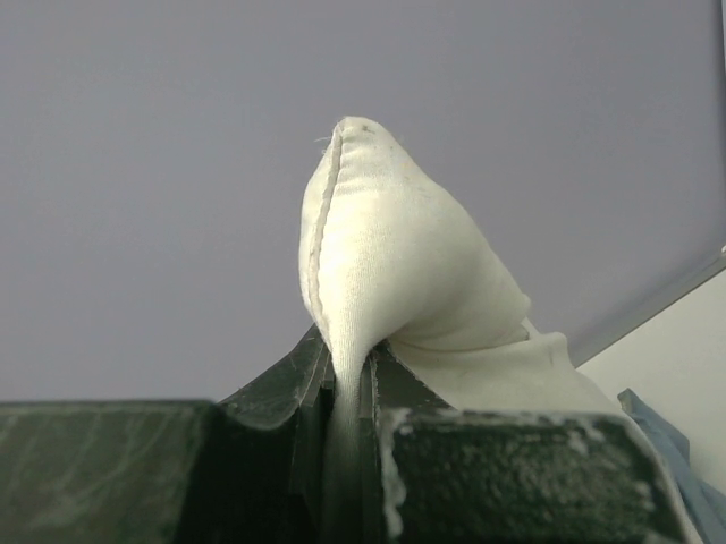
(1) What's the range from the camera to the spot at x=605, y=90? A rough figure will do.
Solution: That's 64cm.
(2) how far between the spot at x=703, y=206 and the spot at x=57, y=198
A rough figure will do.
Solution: Best guess: 102cm.
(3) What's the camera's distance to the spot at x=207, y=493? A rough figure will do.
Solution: It's roughly 3cm from the lens.
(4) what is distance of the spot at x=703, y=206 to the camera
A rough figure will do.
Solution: Around 81cm.
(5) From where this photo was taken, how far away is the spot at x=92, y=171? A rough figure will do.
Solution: The depth is 47cm.
